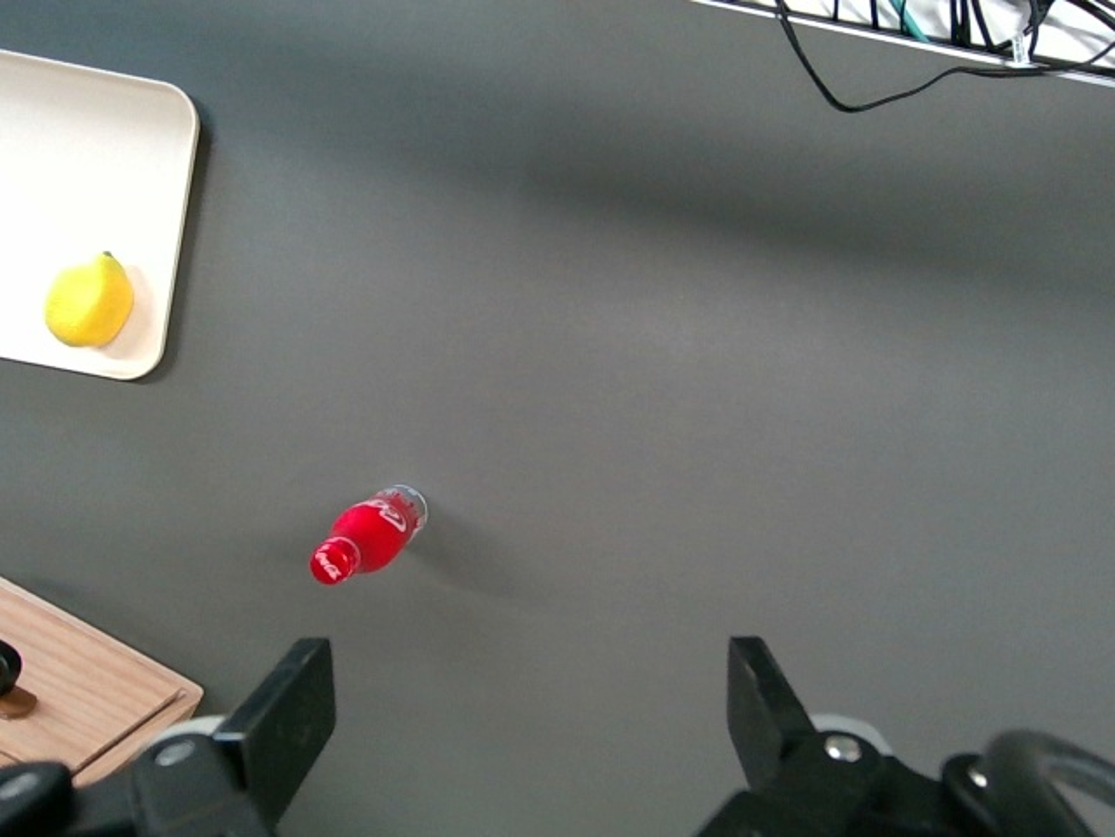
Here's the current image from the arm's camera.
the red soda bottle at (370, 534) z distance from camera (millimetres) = 531
